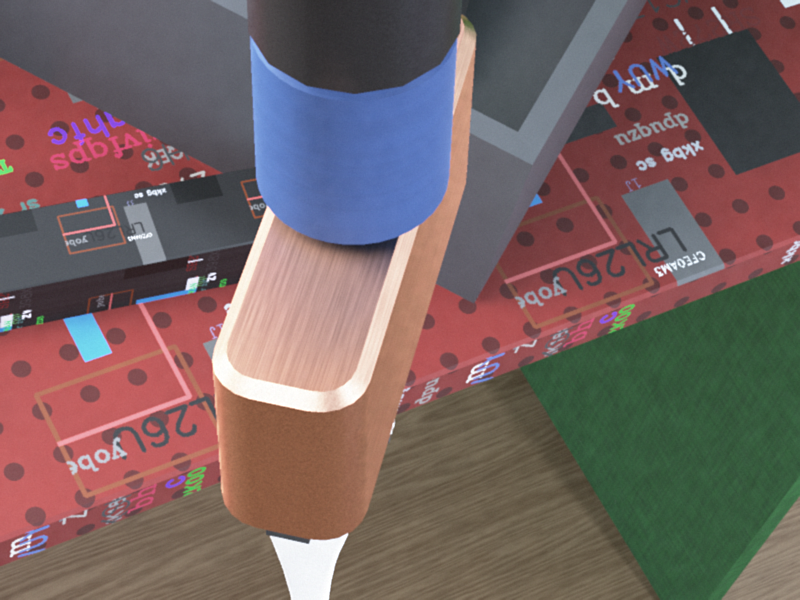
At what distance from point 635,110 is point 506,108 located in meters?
0.07

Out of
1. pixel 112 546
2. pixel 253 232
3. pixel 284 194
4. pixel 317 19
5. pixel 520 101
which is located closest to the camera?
pixel 317 19

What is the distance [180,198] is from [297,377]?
1.874ft

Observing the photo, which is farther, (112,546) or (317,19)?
(112,546)

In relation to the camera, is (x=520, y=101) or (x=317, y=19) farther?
(x=520, y=101)

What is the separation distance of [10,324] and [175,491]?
0.362 feet

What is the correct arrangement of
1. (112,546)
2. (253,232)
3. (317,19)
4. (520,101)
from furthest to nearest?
(112,546)
(520,101)
(253,232)
(317,19)

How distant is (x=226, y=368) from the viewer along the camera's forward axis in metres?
0.50

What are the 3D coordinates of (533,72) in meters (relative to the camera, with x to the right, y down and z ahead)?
(0.072, -0.122, 1.184)

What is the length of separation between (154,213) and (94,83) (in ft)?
0.31

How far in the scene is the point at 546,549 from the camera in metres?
1.77

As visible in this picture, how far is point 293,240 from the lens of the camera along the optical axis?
20.41 inches

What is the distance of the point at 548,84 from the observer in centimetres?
102.8

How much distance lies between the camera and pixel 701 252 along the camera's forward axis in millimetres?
1145

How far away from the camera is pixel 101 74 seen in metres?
1.10

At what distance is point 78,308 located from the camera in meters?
1.05

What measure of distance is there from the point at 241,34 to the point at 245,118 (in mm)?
58

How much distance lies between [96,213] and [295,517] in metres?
0.54

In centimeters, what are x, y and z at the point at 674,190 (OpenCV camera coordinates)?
(14.5, -5.8, 116.3)

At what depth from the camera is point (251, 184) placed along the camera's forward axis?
42.03 inches

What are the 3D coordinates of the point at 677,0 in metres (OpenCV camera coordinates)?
(0.155, -0.168, 1.236)

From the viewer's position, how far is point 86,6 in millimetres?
1061
